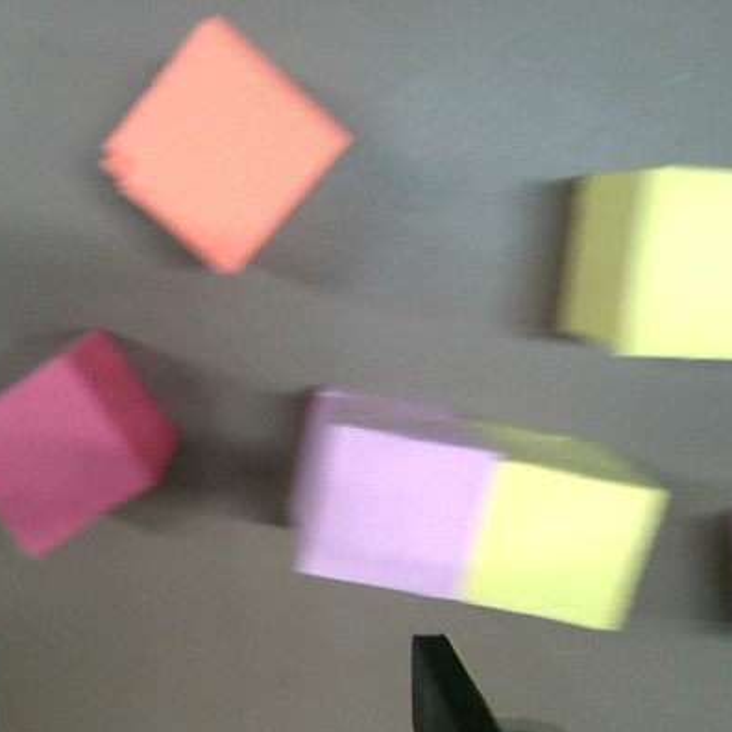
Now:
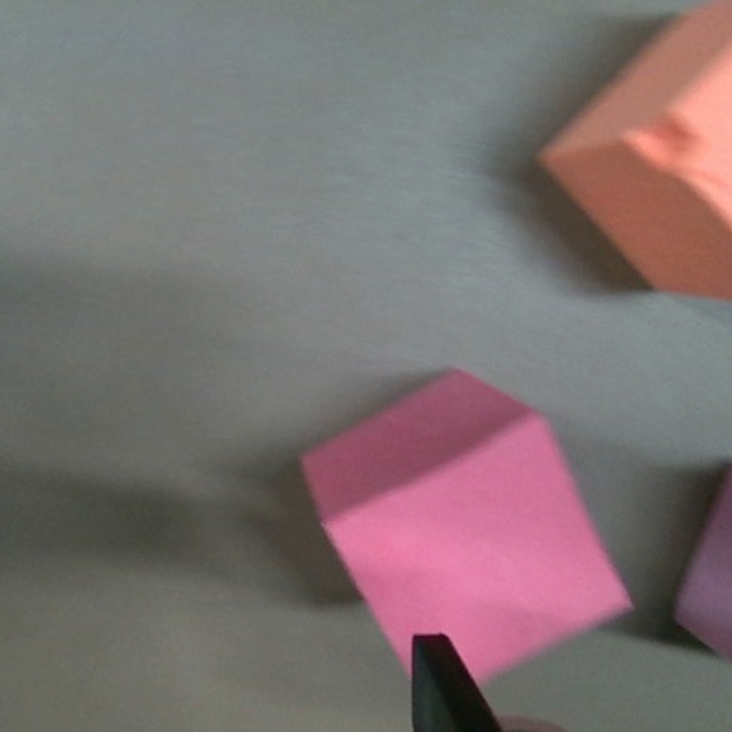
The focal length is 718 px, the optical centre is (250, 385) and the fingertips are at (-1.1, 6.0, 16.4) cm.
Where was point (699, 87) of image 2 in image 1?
[124, 130]
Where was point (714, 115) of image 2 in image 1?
[140, 146]
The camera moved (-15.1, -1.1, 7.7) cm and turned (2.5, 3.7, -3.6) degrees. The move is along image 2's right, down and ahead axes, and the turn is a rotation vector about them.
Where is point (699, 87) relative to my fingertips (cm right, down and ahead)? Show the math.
Same point in image 1: (124, 130)
Lens distortion: small
With the camera's turn undone = (124, 130) rotated by (-2.5, -3.7, 3.6) degrees = (93, 153)
Disparity in x = 93 - 699 = -606 px
Pixels from centre = 93 - 250 = -157 px
Depth = (focal length * move right - pixels from centre * move ahead) / disparity = (718 * (-15.1) - (-157) * 7.7) / (-606) = (-10841.8 - (-1208.9)) / (-606) = -9632.9 / (-606) = 15.9 cm
Right of the camera = (x - centre x) * depth / focal length = (699 - 250) * 15.9 / 718 = 9.9 cm
Down from the camera = (y - centre y) * depth / focal length = (87 - 385) * 15.9 / 718 = -6.6 cm
Offset = (right, down, depth) - fingertips = (9.9, -6.6, 15.9) - (-1.1, 6.0, 16.4) = (11.0, -12.6, -0.5) cm
If I closed now, would that point be between the fingertips? no
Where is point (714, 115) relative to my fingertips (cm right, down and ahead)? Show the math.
Same point in image 1: (140, 146)
Lens distortion: small
With the camera's turn undone = (140, 146) rotated by (-2.5, -3.7, 3.6) degrees = (108, 170)
Disparity in x = 108 - 714 = -606 px
Pixels from centre = 108 - 250 = -142 px
Depth = (focal length * move right - pixels from centre * move ahead) / disparity = (718 * (-15.1) - (-142) * 7.7) / (-606) = (-10841.8 - (-1093.4)) / (-606) = -9748.4 / (-606) = 16.1 cm
Right of the camera ≈ 10.6 cm
Down from the camera ≈ -6.1 cm
Offset = (right, down, depth) - fingertips = (10.6, -6.1, 16.1) - (-1.1, 6.0, 16.4) = (11.7, -12.1, -0.3) cm
If I closed now, would that point be between the fingertips? no
